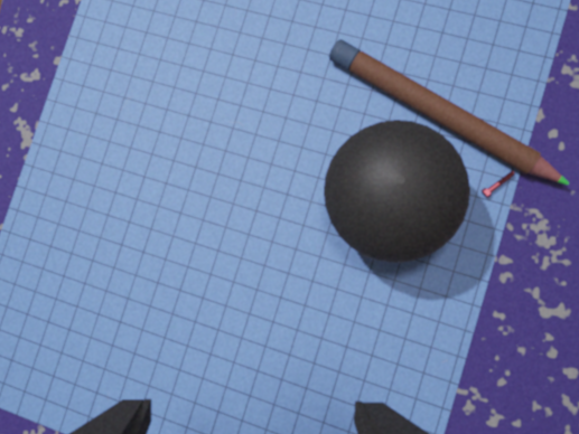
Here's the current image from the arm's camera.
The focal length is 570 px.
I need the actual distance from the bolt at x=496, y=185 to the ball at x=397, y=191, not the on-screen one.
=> 84 millimeters.
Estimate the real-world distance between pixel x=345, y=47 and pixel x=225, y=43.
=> 69 millimeters.
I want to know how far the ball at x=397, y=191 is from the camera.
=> 239 millimeters.
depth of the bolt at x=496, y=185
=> 296 millimeters.
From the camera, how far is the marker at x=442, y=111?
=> 294 millimeters.
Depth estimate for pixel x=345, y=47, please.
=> 304 millimeters.
